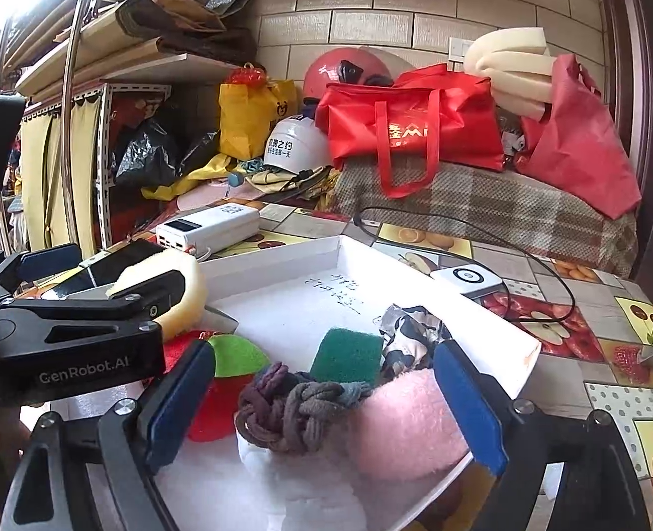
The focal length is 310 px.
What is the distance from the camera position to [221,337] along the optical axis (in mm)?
156

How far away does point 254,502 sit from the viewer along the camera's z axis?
0.399ft

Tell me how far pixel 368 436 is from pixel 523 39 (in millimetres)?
767

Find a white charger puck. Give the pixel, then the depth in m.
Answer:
(467,278), 0.350 m

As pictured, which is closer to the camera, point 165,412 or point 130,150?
point 165,412

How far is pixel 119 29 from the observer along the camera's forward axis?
422mm

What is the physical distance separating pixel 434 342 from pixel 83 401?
0.255 m

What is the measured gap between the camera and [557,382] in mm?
208

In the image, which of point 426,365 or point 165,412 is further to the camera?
point 426,365

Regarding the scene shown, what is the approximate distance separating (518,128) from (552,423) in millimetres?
803

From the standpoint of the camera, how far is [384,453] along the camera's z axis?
0.414 feet

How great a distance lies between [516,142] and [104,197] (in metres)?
1.207

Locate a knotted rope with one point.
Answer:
(298, 409)

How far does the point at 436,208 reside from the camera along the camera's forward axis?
0.609 meters

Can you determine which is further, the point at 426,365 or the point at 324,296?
the point at 324,296

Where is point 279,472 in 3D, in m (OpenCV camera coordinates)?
(-0.020, 0.090, 0.112)

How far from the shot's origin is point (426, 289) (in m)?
0.266

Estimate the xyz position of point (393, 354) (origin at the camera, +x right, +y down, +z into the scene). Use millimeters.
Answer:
(46, 60, 202)

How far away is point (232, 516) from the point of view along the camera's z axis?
0.112 metres
